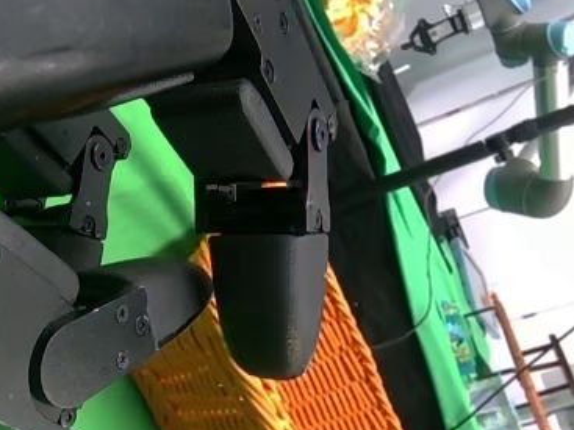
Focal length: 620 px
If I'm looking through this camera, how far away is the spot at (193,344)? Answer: That's 29.0 centimetres.
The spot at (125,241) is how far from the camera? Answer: Approximately 37.6 centimetres.
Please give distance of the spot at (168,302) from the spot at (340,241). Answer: Roughly 83.2 centimetres.
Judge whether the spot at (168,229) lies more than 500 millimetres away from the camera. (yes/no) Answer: No.
